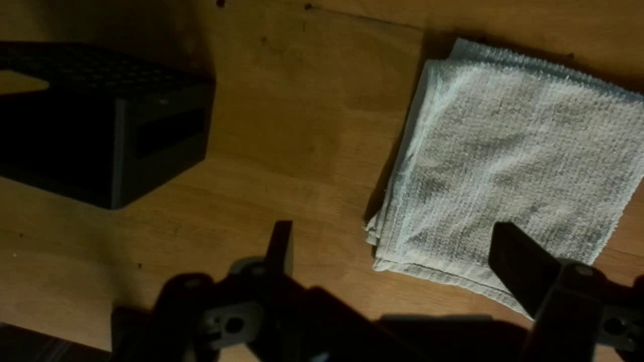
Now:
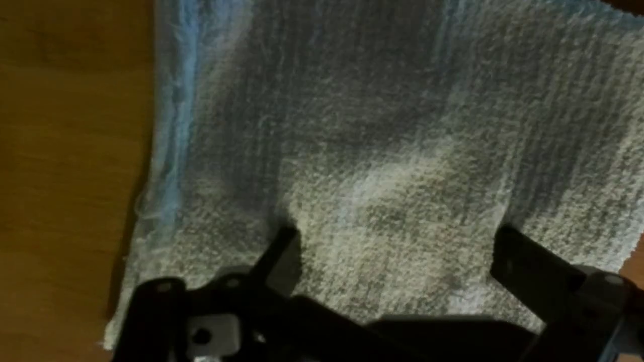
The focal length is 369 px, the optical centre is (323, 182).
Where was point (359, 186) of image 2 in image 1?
[493, 165]
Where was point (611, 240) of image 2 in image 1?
[616, 195]
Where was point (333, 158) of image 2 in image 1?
[483, 152]
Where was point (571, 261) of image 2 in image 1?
[594, 205]
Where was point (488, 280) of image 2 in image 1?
[550, 211]
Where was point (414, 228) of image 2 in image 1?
[516, 184]
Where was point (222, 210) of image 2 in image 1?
[428, 173]
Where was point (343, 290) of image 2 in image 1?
[478, 211]
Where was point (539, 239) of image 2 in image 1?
[581, 193]
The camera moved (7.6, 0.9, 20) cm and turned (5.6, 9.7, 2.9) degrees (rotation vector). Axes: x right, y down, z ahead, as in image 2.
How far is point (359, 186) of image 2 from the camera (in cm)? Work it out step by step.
In image 1: (493, 165)
Lens distortion: small
Without the rotation = (493, 165) rotated by (-5.6, -9.7, -2.9) degrees = (422, 195)
Parallax in x = 422 − 359 = 63 px
Pixels from centre = 422 − 323 = 99 px
Depth = (focal length × move right − pixels from centre × move ahead) ÷ parallax = (369 × 7.6 − 99 × 20) ÷ 63 = (2804.4 − 1980) ÷ 63 = 824.4 ÷ 63 = 13.1 cm
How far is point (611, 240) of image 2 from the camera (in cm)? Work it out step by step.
In image 1: (616, 195)
Lens distortion: small
Without the rotation = (616, 195) rotated by (-5.6, -9.7, -2.9) degrees = (528, 216)
Parallax in x = 528 − 611 = -83 px
Pixels from centre = 528 − 323 = 205 px
Depth = (focal length × move right − pixels from centre × move ahead) ÷ parallax = (369 × 7.6 − 205 × 20) ÷ (-83) = (2804.4 − 4100) ÷ (-83) = -1295.6 ÷ (-83) = 15.6 cm
